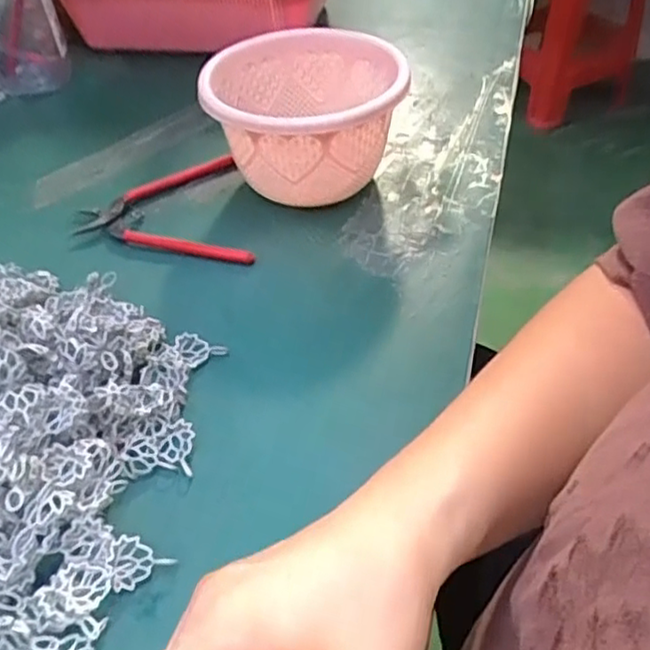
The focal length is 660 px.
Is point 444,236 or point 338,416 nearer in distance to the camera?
point 338,416

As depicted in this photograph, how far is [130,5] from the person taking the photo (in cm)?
62.7

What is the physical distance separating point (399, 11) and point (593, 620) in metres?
0.697

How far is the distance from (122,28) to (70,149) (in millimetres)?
163

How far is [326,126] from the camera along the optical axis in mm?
421

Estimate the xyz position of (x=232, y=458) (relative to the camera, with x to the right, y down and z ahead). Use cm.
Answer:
(-5.0, 7.2, 35.3)

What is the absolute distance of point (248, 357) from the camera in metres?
0.399

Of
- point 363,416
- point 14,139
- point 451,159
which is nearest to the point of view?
point 363,416

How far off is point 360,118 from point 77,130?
31.7cm

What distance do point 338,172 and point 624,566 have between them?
343 millimetres

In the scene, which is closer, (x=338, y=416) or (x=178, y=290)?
(x=338, y=416)

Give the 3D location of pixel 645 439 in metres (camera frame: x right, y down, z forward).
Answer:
(0.098, 0.035, 0.202)

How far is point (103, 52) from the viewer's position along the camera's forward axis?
692mm

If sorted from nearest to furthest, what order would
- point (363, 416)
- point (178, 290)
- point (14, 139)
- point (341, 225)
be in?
1. point (363, 416)
2. point (178, 290)
3. point (341, 225)
4. point (14, 139)

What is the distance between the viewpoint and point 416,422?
368 mm

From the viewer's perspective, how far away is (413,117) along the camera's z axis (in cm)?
58.7

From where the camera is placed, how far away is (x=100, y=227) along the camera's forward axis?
1.589 feet

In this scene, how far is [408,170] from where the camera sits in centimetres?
53.1

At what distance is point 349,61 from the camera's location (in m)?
0.510

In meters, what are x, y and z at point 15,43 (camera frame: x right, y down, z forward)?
(-0.302, -0.274, 0.640)

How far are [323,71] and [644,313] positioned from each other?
0.338 metres

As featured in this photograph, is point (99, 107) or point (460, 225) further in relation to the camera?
point (99, 107)

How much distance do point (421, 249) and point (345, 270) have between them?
0.185 ft
